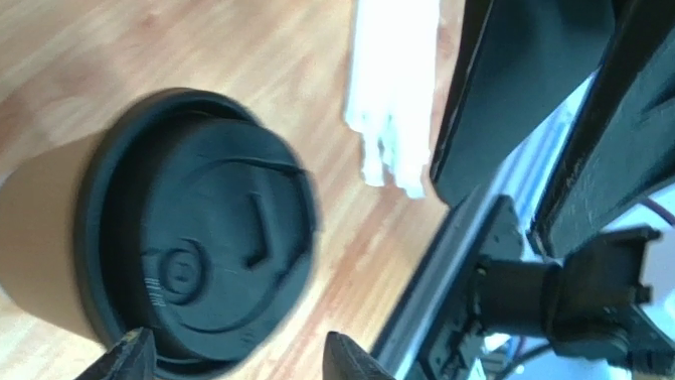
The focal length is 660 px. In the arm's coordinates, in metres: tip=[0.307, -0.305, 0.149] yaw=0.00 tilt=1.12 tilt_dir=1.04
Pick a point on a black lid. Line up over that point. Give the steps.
Black lid: at (198, 210)
Spot straight below the gripper: (55, 329)
Gap right in the picture ≈ 0.016 m
Gap up in the picture ≈ 0.035 m
Picture right, in the arm's axes = (cos(yaw), sin(yaw)) = (cos(0.00), sin(0.00)) = (1.000, 0.000)
Picture up, in the arm's axes = (-sin(yaw), cos(yaw)) = (0.000, 1.000)
Move = gap right × picture right + gap up × picture up = 0.016 × (1.000, 0.000) + 0.035 × (0.000, 1.000) = (0.016, 0.035) m
New position = tip + move = (0.307, -0.305) + (0.016, 0.035) = (0.323, -0.270) m
Length of the move = √(0.016² + 0.035²) = 0.038 m
Lined up before the move (within 0.02 m)? 0.038 ≥ 0.02, so no
